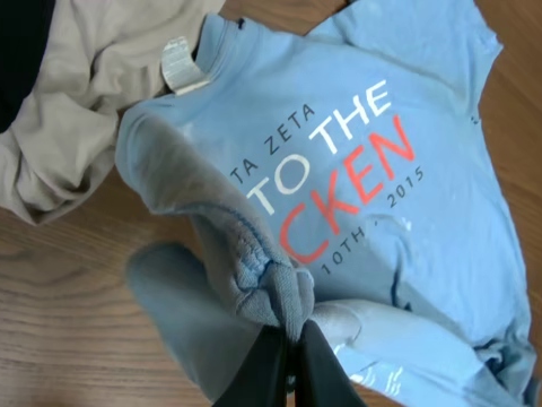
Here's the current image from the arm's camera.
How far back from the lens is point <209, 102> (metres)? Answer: 0.287 meters.
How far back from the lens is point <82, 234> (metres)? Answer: 0.284 meters.
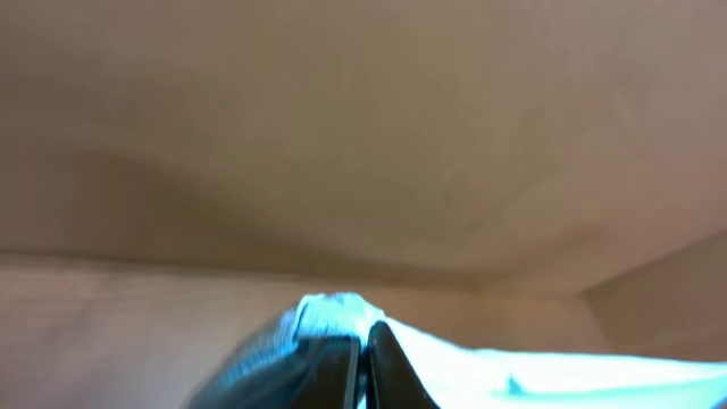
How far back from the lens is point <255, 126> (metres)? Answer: 0.298 meters.
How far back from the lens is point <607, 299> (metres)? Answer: 0.972 meters.
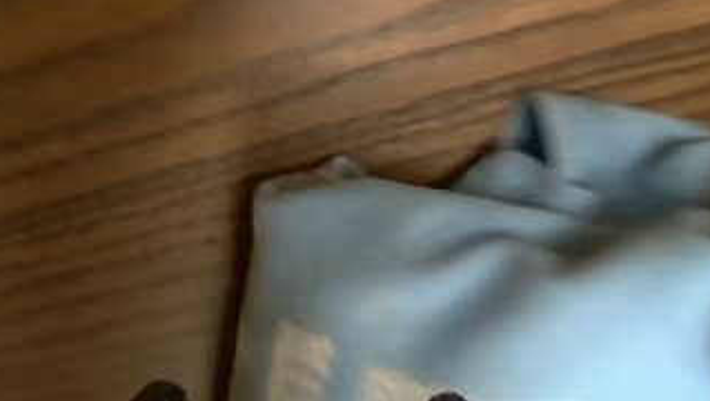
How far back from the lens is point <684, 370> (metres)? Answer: 0.161 meters.
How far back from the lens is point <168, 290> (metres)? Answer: 0.179 meters.
